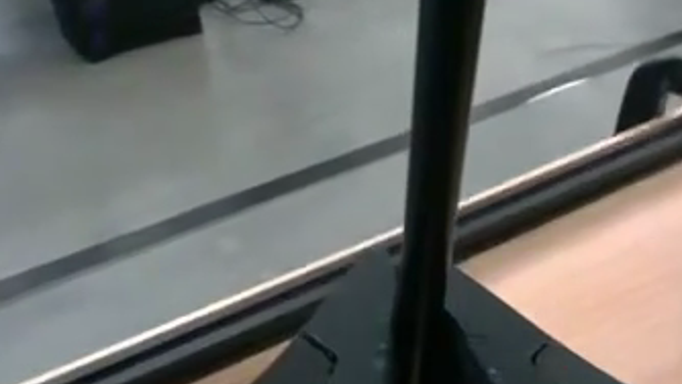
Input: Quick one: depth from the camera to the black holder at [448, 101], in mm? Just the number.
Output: 70
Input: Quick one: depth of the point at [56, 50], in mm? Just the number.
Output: 2519
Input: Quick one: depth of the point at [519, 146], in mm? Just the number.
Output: 1858
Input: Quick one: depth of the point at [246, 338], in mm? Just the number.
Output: 318
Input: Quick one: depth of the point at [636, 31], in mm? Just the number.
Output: 2306
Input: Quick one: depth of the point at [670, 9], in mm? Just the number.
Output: 2418
